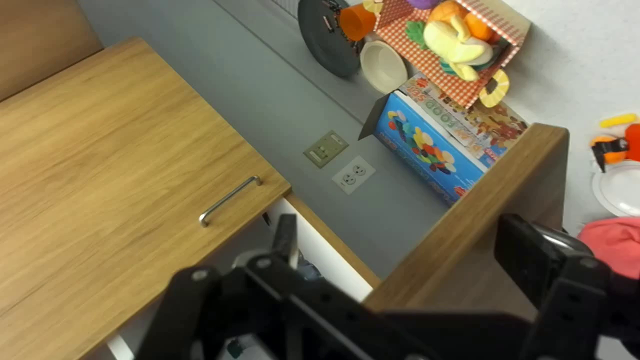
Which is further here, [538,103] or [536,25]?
[538,103]

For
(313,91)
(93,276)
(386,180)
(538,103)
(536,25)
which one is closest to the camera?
(93,276)

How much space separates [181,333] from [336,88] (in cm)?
112.8

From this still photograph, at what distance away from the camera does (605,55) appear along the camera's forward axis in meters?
0.593

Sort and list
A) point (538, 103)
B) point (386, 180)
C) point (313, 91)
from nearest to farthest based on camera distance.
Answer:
point (538, 103)
point (386, 180)
point (313, 91)

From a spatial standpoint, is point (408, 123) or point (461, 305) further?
point (408, 123)

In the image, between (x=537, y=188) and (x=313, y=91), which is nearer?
(x=537, y=188)

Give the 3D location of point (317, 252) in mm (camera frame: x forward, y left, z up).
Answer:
(628, 6, -124)

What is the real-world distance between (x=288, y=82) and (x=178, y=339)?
44.78 inches

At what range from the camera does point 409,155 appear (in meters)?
0.863

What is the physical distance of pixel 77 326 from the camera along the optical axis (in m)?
0.461

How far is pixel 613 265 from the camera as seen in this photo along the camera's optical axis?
0.716 metres

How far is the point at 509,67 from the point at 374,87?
1.400 feet

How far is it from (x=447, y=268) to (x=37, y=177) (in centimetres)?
63.7

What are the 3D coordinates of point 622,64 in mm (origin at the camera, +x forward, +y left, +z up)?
(584, -479, 185)

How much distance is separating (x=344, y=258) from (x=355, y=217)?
1.484ft

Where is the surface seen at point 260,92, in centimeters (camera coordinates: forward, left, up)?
(114.3, 19.1, 27.4)

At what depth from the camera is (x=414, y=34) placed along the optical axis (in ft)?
2.532

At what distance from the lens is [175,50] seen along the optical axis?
119.4 centimetres

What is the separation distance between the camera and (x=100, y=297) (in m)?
0.479

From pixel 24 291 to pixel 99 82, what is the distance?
1.192 feet

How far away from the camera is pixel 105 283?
0.487 meters

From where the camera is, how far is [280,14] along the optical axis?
1226 mm
